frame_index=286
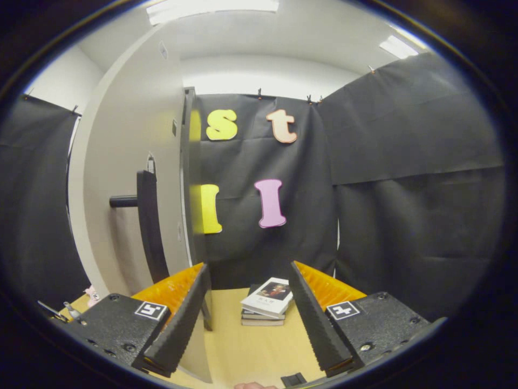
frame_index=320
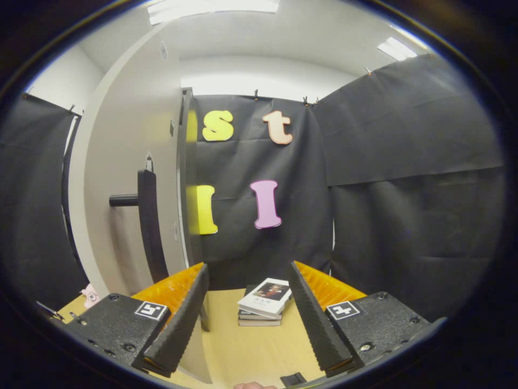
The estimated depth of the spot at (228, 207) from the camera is 93.0 cm.
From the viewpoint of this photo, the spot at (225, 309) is 58.0 cm away.
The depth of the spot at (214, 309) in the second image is 58.0 cm.
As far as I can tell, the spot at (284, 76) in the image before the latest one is 99.6 cm from the camera.
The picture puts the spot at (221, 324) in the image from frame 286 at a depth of 47.0 cm.
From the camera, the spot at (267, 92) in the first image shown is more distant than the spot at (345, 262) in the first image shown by 16.8 cm.
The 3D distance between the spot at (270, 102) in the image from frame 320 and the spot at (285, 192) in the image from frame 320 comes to 71.0 cm.
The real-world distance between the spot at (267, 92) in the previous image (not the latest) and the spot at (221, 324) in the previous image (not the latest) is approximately 151.9 cm.
